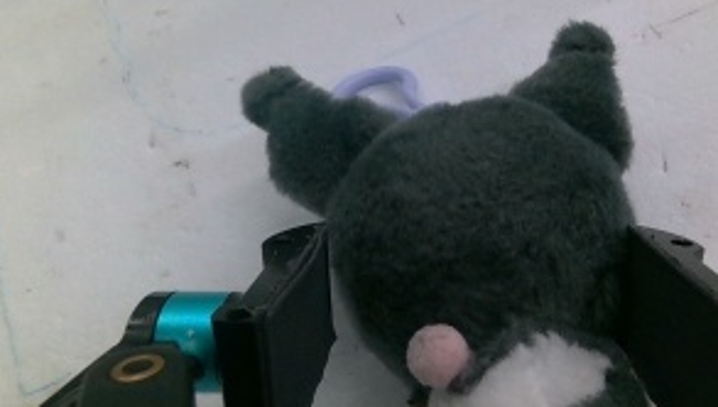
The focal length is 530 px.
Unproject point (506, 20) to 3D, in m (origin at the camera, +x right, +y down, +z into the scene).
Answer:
(0.048, -0.059, 0.171)

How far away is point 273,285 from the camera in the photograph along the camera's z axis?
0.258ft

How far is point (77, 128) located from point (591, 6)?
17.1 centimetres

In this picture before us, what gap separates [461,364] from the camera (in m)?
0.078

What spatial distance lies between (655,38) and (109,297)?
179mm

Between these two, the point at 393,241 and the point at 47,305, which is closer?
the point at 393,241

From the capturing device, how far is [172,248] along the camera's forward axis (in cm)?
15.9

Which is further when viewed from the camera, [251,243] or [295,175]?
[251,243]

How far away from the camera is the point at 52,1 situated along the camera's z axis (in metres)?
0.217

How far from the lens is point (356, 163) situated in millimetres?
98

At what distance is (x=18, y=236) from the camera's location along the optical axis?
17.2 cm

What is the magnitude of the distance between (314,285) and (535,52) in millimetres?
114

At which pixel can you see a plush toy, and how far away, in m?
[469,226], 0.089 m

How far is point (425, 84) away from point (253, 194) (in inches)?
2.44

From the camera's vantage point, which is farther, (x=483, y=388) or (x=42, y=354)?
(x=42, y=354)

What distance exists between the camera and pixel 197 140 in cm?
17.4

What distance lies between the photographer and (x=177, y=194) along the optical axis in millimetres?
167

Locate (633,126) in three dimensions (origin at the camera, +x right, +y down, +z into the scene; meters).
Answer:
(0.079, -0.022, 0.146)
